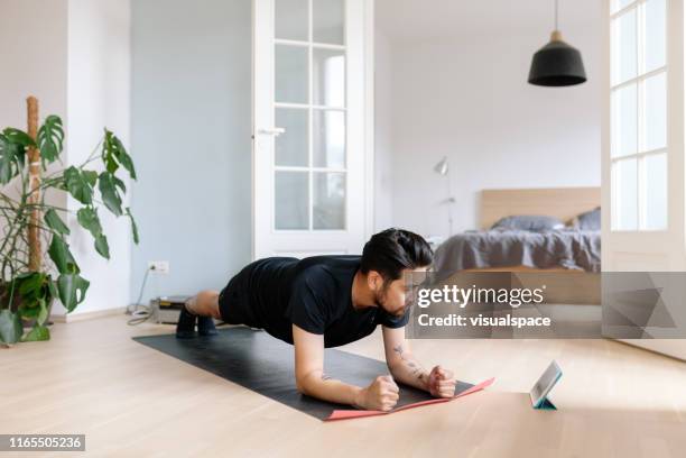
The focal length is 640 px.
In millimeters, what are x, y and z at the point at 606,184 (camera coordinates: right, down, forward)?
(1474, -247, 3600)

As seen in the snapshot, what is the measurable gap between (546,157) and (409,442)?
244 inches

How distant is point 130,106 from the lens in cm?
466

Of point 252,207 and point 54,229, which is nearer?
point 54,229

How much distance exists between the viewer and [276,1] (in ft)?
13.3

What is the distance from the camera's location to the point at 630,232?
3.37 m

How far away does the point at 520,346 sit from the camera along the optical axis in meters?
3.34

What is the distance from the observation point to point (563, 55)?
4.74 metres

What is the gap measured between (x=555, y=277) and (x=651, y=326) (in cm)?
181

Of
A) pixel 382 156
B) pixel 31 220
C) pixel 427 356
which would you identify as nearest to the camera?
pixel 427 356

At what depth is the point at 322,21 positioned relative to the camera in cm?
413

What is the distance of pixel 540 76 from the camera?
4785mm

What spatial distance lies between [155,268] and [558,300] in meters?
3.03

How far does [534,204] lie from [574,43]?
185 cm

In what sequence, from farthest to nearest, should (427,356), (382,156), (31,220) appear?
(382,156) → (31,220) → (427,356)

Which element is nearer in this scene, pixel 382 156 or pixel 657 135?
pixel 657 135

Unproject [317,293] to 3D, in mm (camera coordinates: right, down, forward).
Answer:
(-80, 203, 2033)

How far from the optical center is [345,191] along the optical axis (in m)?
4.14

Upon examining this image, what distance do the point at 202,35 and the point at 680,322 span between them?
3.53 metres

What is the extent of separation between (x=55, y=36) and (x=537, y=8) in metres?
4.67

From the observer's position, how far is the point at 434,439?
1713 millimetres

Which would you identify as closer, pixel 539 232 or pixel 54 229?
pixel 54 229

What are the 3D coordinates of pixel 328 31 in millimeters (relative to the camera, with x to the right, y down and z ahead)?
(-90, -1264, 4141)
